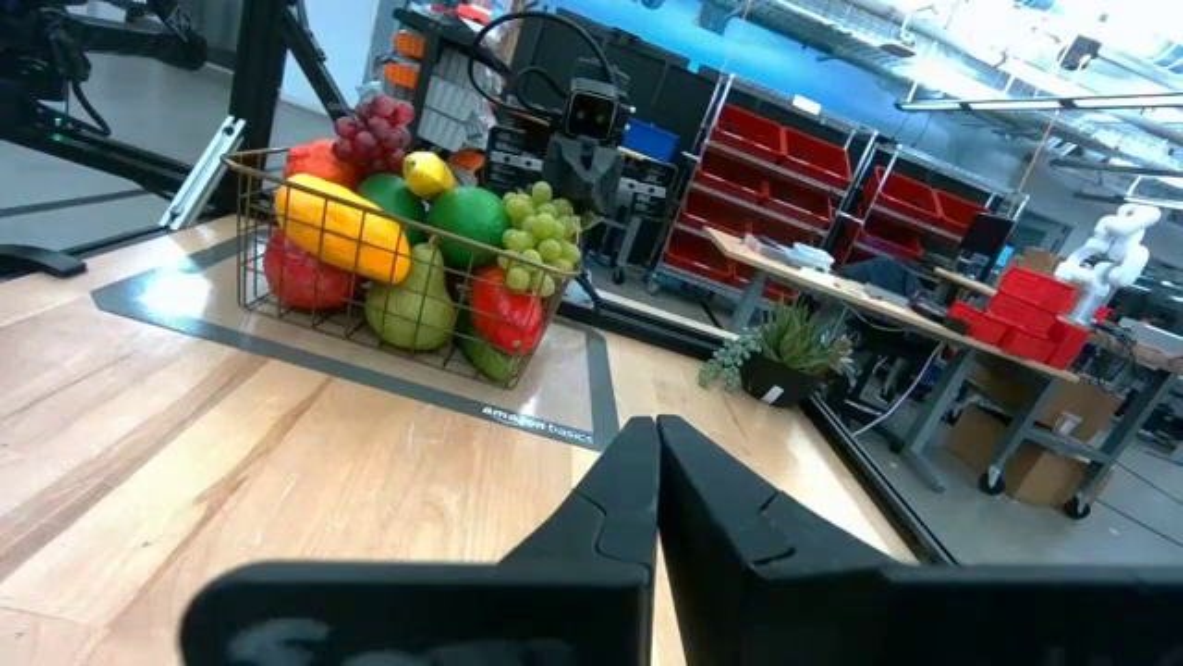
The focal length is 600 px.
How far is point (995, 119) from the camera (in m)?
4.755
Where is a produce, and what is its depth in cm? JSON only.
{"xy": [309, 215], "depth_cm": 45.0}
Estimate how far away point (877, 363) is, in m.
3.265
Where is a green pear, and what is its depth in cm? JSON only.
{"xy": [409, 306], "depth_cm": 49.0}
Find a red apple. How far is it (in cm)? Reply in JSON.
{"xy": [309, 283], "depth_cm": 48.8}
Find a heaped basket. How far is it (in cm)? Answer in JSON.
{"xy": [470, 332], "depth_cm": 53.4}
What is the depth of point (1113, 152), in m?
4.639
